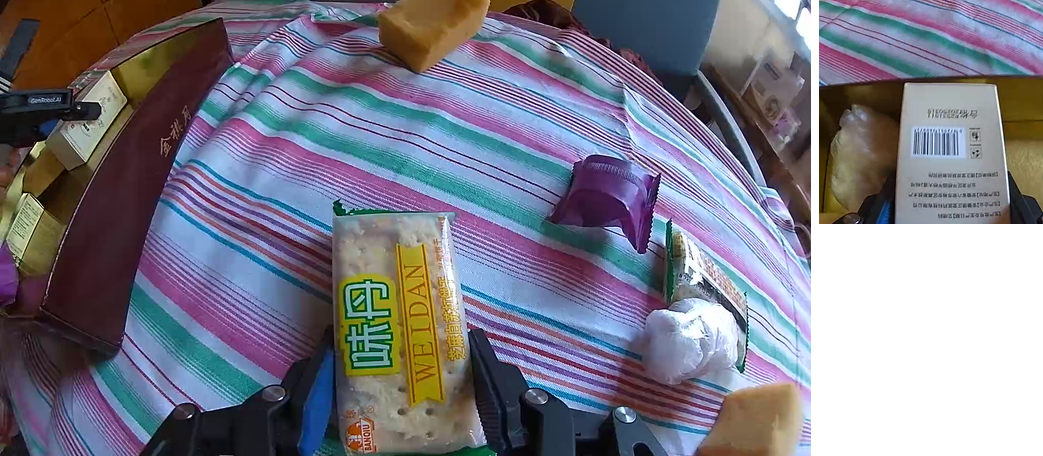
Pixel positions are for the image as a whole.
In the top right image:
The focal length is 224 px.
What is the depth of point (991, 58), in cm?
20.5
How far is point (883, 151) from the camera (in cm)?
11.8
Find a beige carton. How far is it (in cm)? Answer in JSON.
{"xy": [951, 182], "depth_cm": 9.3}
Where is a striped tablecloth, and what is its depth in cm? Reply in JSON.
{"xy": [844, 26], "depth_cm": 21.8}
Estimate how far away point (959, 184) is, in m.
0.09
